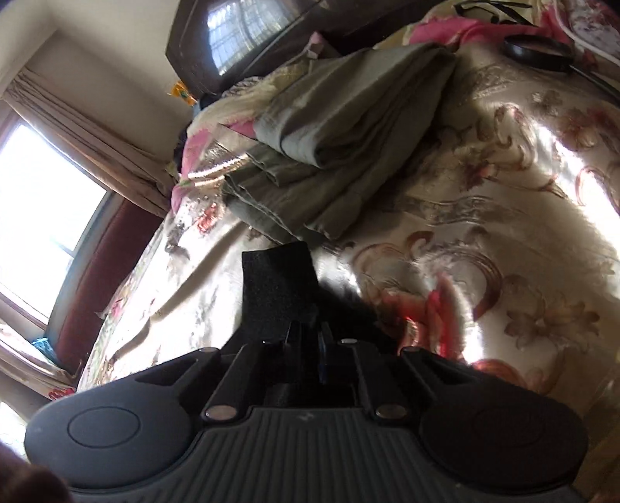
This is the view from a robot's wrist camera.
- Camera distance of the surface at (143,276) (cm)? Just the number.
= 82.8
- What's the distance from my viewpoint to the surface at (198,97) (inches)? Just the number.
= 47.7
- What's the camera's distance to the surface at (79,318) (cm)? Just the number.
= 175.4
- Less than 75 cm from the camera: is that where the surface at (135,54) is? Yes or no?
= no
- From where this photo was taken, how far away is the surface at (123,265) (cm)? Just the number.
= 191.0
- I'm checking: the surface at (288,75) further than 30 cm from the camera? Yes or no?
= yes
